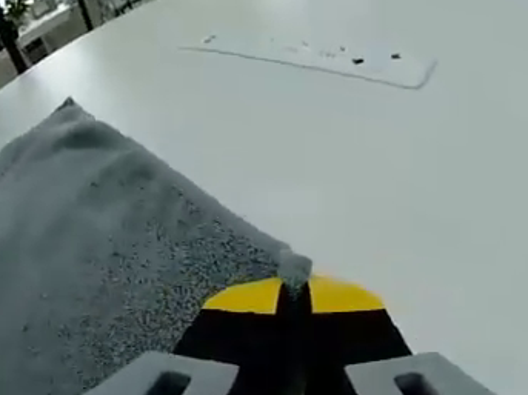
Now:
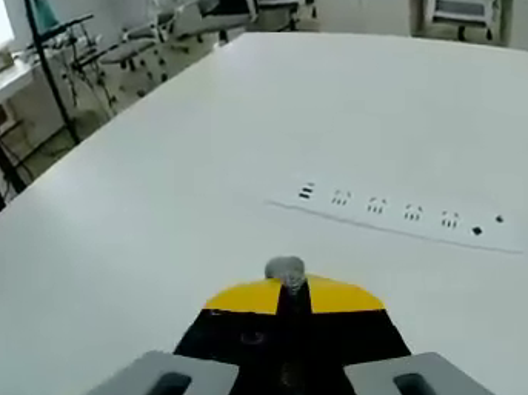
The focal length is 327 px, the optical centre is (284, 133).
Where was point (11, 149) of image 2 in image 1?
hidden
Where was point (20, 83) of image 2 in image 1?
[58, 20]
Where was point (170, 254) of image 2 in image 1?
[93, 86]
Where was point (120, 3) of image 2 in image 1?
out of view
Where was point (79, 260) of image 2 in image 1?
[35, 101]
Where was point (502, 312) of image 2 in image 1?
[353, 137]
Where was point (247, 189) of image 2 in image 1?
[173, 43]
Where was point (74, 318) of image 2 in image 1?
[10, 135]
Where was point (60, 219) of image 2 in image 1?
[39, 83]
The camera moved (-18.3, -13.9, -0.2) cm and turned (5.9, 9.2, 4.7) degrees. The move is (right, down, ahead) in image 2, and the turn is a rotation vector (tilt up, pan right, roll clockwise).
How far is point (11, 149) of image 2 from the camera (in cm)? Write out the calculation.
Match in image 1: hidden, so can't triangulate
Depth ~ 230.6 cm
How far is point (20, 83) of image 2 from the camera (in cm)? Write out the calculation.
Match in image 1: (58, 20)
Lens distortion: too large to triangulate
Depth ~ 145.5 cm
